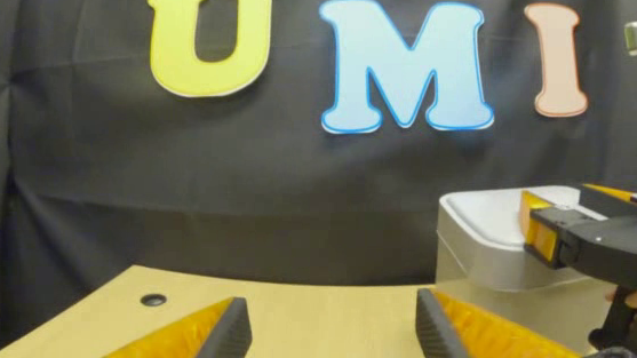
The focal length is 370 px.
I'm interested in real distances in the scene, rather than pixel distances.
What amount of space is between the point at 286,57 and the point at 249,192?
15.38 inches

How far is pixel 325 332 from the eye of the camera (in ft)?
2.216

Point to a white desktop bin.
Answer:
(500, 254)

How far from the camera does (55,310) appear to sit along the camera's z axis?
3.434 ft

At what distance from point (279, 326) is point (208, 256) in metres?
0.345

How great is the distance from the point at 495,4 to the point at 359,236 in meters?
0.789

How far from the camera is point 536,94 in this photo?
2.717 feet

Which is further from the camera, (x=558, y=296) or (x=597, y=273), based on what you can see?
(x=558, y=296)

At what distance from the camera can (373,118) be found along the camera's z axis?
85.2cm

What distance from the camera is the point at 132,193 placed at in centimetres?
92.6

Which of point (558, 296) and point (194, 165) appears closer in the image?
point (558, 296)

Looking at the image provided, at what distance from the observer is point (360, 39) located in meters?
0.820

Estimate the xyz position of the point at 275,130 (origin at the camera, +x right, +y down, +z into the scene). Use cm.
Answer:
(-10.6, -13.1, 87.3)

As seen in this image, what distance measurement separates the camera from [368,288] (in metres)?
0.868

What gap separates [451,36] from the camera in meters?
0.808

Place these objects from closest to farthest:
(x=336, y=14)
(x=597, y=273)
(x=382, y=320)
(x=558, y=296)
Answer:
(x=597, y=273) → (x=558, y=296) → (x=382, y=320) → (x=336, y=14)

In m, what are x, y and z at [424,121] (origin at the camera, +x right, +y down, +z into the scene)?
(0.260, -0.155, 0.852)

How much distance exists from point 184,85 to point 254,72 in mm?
191
